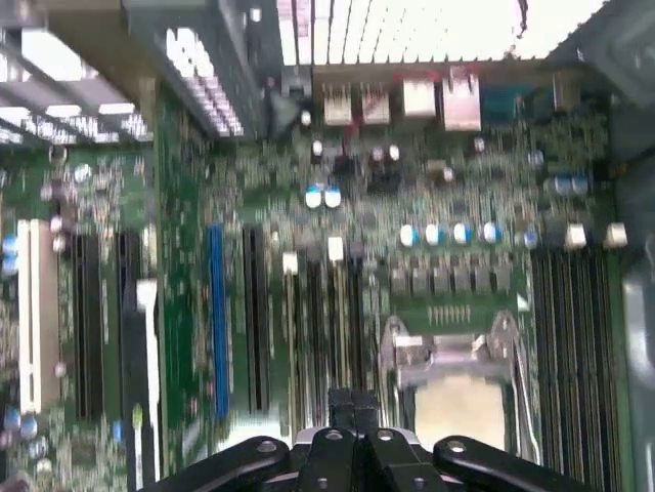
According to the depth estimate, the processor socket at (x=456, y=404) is 20cm from the camera.
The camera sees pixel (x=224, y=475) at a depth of 9cm.
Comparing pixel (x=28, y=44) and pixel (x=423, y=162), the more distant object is pixel (x=423, y=162).
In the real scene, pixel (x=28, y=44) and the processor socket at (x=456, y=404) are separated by 22cm, point to point.
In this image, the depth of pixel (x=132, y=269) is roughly 19cm.
